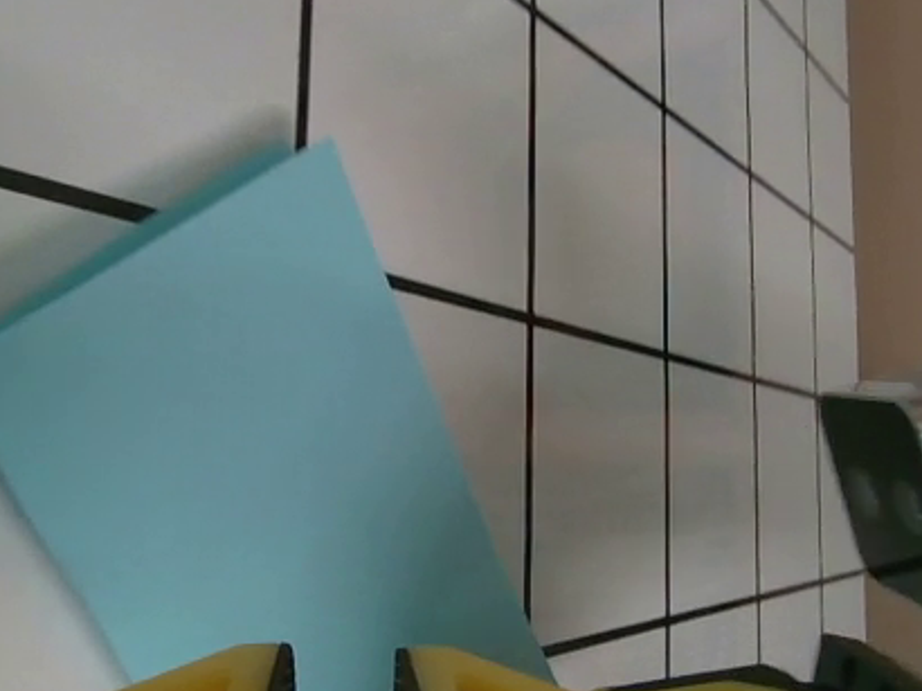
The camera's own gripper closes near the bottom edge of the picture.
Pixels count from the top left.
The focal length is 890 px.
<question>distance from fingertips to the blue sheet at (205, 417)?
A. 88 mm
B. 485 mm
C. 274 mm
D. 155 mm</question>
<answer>A. 88 mm</answer>
